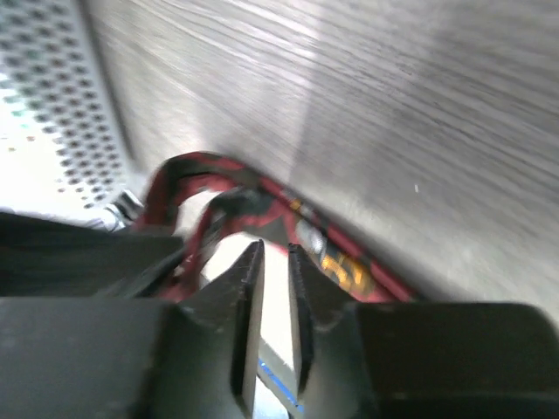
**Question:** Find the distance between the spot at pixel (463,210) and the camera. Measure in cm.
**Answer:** 10.8 centimetres

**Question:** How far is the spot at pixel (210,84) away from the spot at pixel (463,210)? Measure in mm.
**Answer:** 136 millimetres

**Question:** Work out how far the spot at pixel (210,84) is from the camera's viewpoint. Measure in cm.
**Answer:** 18.0 centimetres

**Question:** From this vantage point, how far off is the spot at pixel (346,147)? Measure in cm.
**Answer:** 13.1 centimetres

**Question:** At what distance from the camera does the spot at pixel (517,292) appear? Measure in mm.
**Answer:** 108 millimetres

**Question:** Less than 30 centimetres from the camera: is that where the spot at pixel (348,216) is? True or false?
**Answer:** true

